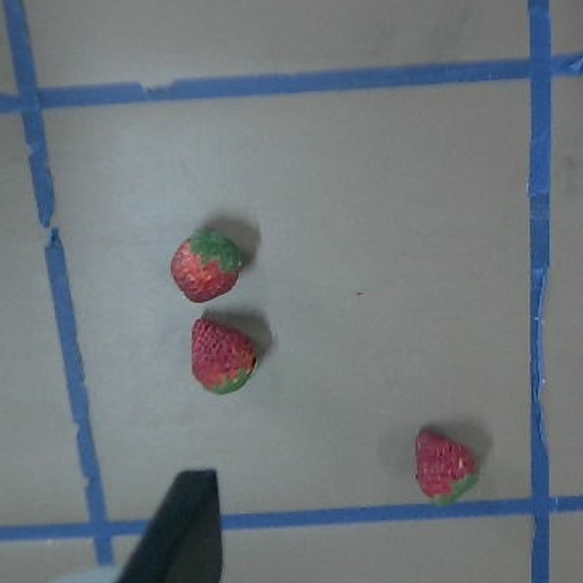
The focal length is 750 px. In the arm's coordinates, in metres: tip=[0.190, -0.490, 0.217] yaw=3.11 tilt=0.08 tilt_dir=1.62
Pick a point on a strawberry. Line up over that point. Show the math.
Strawberry: at (445, 464)
Going straight down, the gripper lands at: (410, 247)
Offset right in the picture ~ 0.014 m
Offset up in the picture ~ -0.110 m
Picture right, in the arm's axes = (cos(yaw), sin(yaw)) = (cos(3.11), sin(3.11)) = (-1.000, 0.032)
Picture up, in the arm's axes = (-sin(yaw), cos(yaw)) = (-0.032, -1.000)
Move = offset right * picture right + offset up * picture up = 0.014 * (-1.000, 0.032) + (-0.110) * (-0.032, -1.000) = (-0.010, 0.110) m
Goal = tip + move = (0.190, -0.490) + (-0.010, 0.110) = (0.180, -0.380) m
Length of the move = sqrt((-0.010)**2 + 0.110**2) = 0.110 m
Lined up before the move (within 0.02 m)? 0.110 >= 0.02, so no
